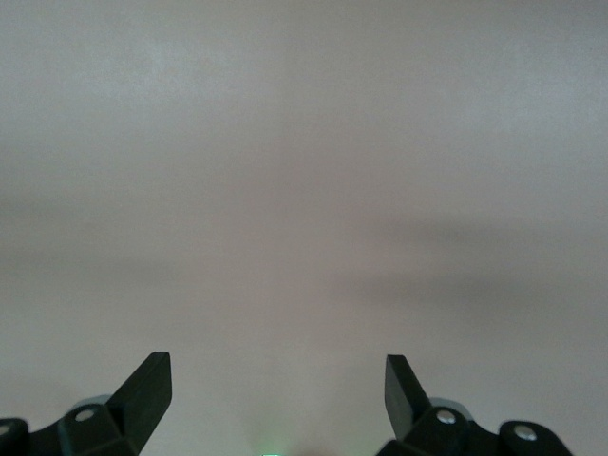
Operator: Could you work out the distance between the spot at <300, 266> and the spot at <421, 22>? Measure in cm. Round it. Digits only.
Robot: 36
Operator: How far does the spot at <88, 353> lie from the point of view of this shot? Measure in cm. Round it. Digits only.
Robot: 58
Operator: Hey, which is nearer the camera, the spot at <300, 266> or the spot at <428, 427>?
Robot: spot at <428, 427>
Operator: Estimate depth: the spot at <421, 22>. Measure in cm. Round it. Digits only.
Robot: 45
